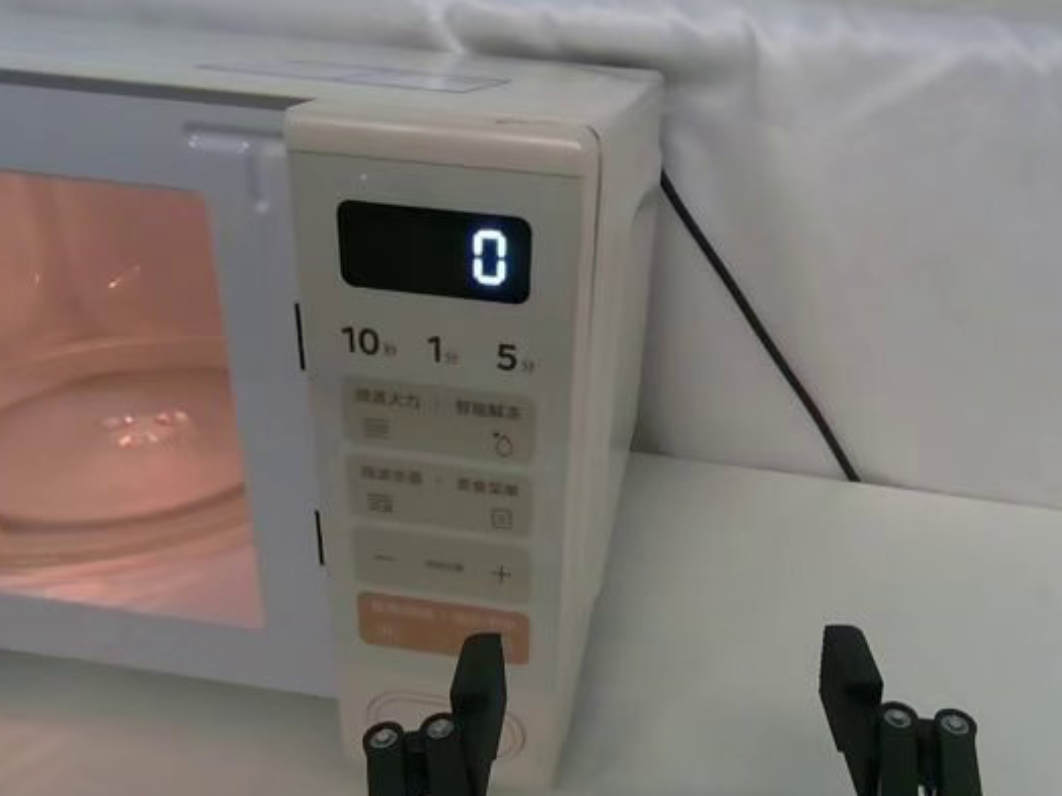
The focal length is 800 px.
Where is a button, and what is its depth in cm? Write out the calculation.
Position in the image: (394, 558)
Endpoints: (355, 554), (530, 576)
Size in the image = sqrt((530 - 355)**2 + (576 - 554)**2) = 176 px
Real size ~ 5.9 cm
Distance = focal length * real size / size in the image = 800 * 5.9 / 176 = 26.8 cm
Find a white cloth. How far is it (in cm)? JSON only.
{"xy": [998, 231], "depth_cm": 47.4}
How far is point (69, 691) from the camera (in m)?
0.344
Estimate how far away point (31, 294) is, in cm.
51.9
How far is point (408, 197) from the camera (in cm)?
21.1
